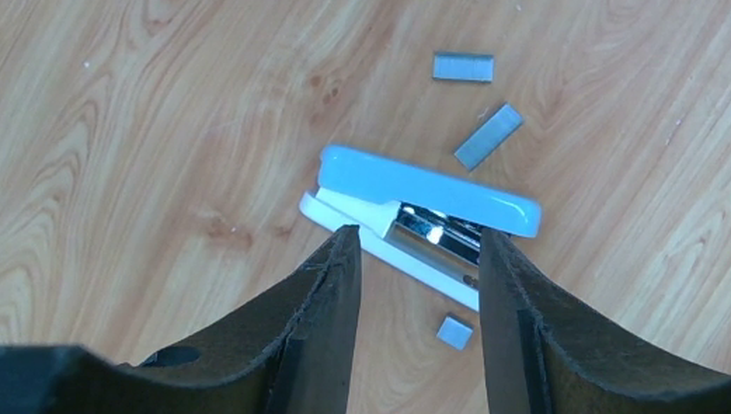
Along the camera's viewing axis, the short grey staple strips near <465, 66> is 28.4 centimeters out.
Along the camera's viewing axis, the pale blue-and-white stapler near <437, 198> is 26.6 centimeters out.
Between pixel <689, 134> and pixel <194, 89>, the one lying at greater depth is pixel <194, 89>.
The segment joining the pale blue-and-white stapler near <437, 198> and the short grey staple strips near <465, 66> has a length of 6.8 centimeters.
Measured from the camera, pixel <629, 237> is 27.6 centimeters away.
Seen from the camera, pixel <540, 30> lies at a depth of 27.6 centimeters.
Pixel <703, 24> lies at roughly 25.8 centimeters from the camera.
